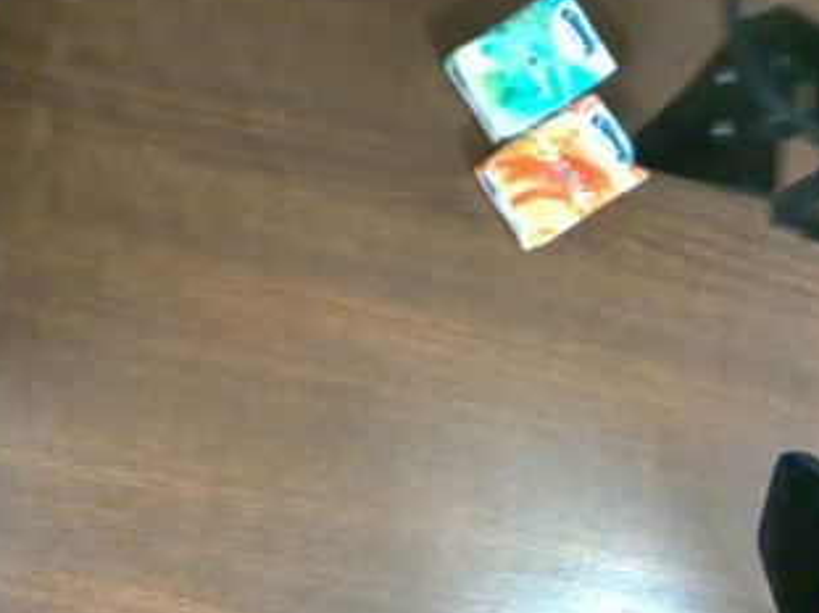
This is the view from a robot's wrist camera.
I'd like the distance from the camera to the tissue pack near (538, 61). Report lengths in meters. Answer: approximately 0.45 meters
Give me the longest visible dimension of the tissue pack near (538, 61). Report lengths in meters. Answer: approximately 0.08 meters
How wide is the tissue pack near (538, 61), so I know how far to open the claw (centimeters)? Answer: approximately 5 centimeters
